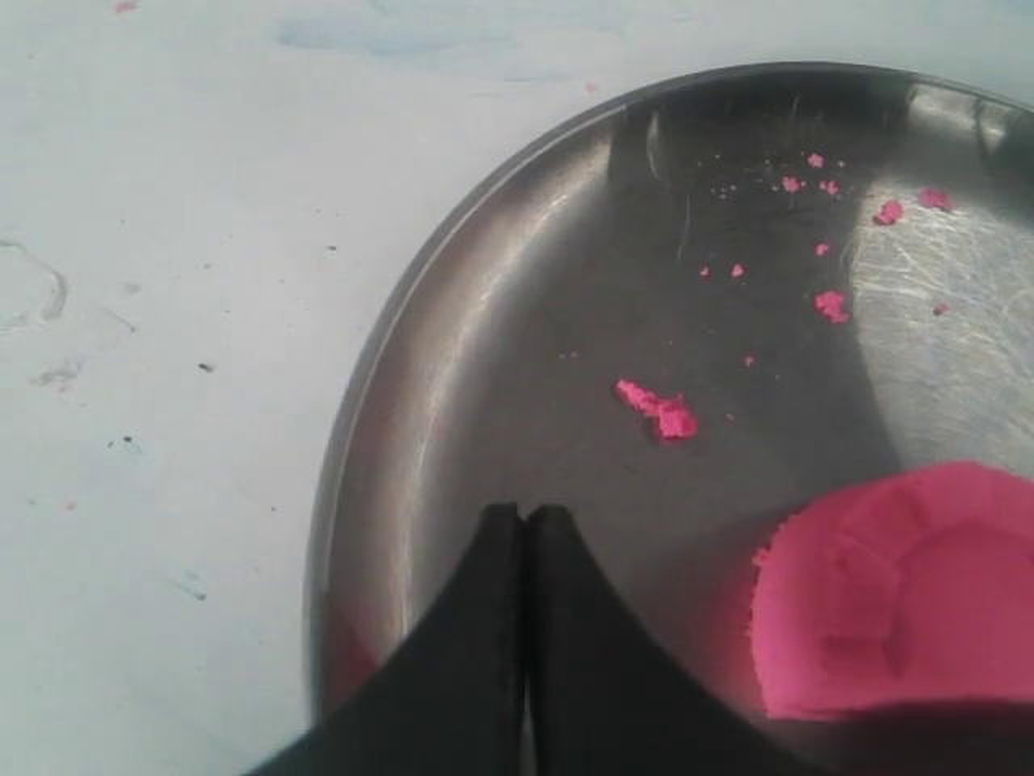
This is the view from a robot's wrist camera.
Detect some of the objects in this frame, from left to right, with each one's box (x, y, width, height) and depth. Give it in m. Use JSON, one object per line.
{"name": "round metal plate", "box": [310, 65, 724, 696], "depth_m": 0.188}
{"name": "pink crumb", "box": [616, 378, 82, 62], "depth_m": 0.175}
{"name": "pink crumb", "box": [814, 291, 36, 32], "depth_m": 0.195}
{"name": "pink crumb", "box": [872, 199, 31, 27], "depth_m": 0.210}
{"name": "pink crumb", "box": [918, 188, 35, 24], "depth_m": 0.215}

